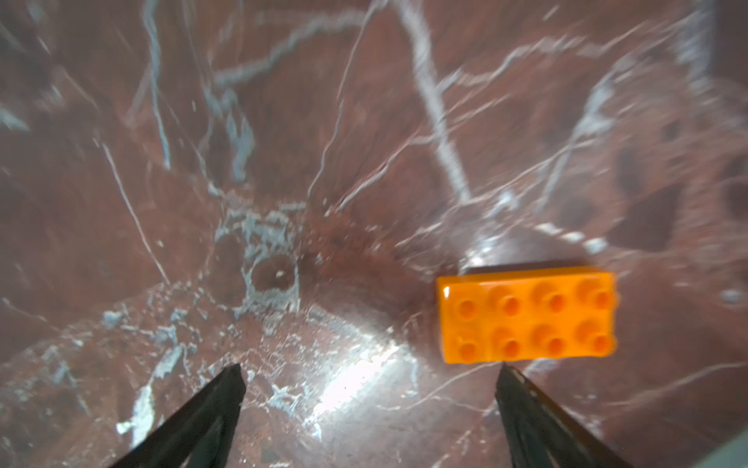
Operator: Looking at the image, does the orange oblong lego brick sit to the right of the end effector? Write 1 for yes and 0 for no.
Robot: 1
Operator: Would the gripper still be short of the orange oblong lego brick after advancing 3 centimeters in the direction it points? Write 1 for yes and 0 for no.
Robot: 0
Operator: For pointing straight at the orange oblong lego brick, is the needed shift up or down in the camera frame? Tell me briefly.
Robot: That's a move up.
